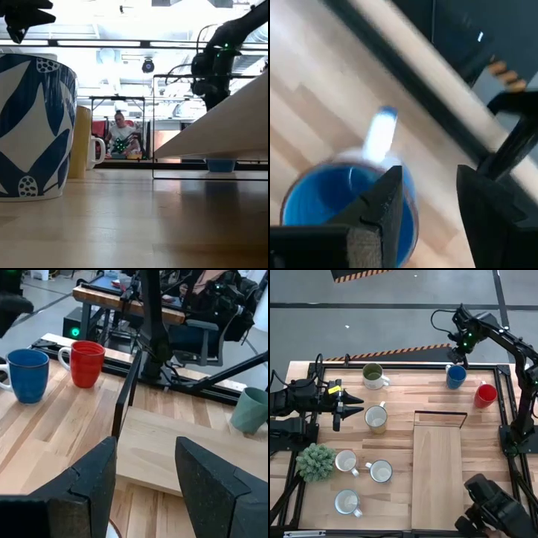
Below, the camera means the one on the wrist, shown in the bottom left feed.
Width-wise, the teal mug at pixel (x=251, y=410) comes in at 83 mm.
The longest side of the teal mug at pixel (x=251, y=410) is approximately 124 mm.
